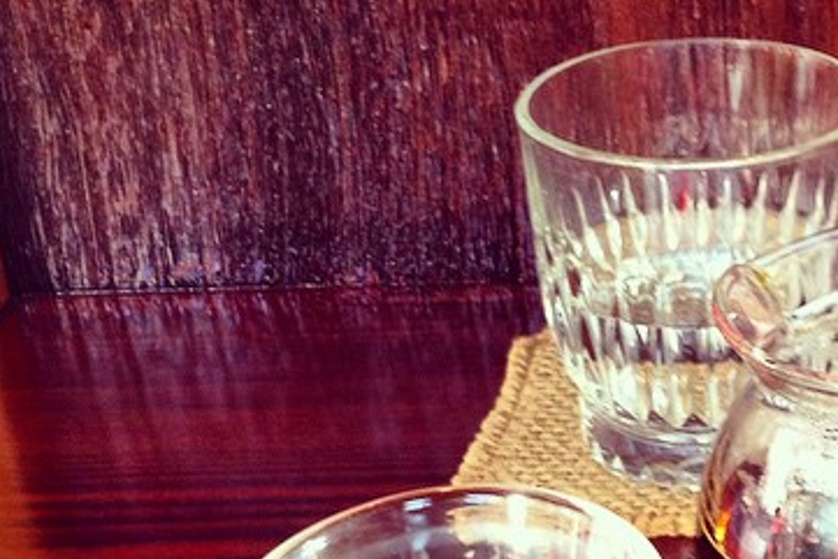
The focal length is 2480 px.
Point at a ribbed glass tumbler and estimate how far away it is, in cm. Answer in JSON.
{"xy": [678, 216], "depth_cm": 57.1}
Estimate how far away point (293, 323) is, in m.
0.671
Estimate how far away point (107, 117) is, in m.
0.670
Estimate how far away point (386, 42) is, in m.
0.659
